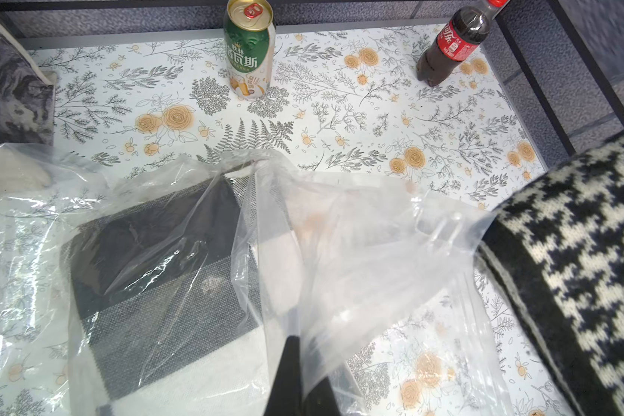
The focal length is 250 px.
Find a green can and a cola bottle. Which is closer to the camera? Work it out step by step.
Green can: pixel (249, 52), depth ≈ 30.9 cm
Cola bottle: pixel (454, 44), depth ≈ 40.9 cm
Depths: 30.9 < 40.9
Answer: green can
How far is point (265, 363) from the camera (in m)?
0.28
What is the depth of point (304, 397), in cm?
6.9
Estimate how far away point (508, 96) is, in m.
0.54
